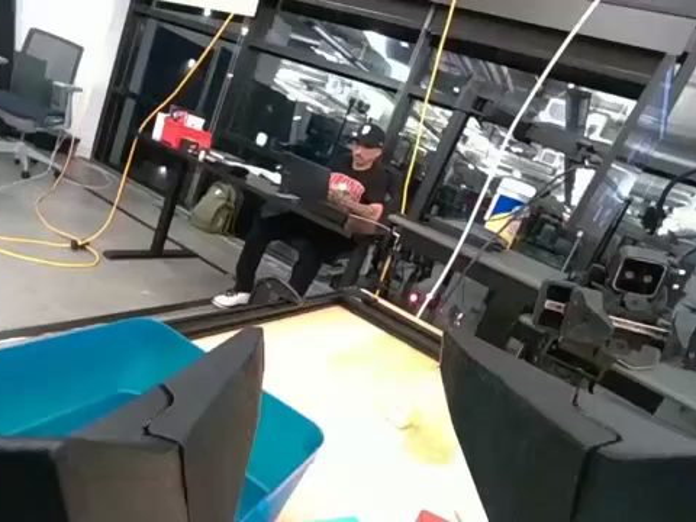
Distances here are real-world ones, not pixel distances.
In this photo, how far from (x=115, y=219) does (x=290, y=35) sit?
7.264ft

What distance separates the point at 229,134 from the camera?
4.321m

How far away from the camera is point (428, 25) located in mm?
3564

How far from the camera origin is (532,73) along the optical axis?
345.8 cm

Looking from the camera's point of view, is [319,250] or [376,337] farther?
[319,250]

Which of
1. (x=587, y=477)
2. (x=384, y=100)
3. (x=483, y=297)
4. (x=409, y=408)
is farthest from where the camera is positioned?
(x=384, y=100)

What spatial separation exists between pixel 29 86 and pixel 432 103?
3.279 m

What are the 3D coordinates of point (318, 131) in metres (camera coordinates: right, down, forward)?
(-0.263, -1.114, 4.033)

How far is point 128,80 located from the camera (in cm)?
481.6

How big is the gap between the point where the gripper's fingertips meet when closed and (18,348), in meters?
0.274

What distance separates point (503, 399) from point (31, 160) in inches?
187.17

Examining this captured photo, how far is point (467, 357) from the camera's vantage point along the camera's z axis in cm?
9.2

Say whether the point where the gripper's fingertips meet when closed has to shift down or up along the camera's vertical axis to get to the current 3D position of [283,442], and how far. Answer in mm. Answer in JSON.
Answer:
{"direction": "down", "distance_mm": 116}

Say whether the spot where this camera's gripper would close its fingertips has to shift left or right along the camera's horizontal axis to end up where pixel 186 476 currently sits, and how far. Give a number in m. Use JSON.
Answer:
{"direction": "left", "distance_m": 0.021}

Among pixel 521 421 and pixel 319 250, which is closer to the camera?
pixel 521 421

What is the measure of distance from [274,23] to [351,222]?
2.818m

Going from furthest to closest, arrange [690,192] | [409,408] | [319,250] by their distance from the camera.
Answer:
[690,192] > [319,250] > [409,408]

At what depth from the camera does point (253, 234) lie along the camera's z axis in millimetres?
2920

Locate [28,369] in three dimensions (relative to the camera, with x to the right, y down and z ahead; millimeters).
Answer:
(-213, 72, 293)

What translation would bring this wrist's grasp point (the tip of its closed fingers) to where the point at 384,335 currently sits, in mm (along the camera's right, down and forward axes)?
(60, 106, 693)

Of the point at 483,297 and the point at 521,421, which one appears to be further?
the point at 483,297

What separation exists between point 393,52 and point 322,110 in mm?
728

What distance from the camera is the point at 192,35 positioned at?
4.542 meters

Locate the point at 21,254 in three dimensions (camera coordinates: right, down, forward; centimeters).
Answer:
(-177.1, -3.6, 238.0)

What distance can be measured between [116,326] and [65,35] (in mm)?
5202

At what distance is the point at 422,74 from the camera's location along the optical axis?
3.663m

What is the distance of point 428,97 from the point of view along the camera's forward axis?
3586 mm
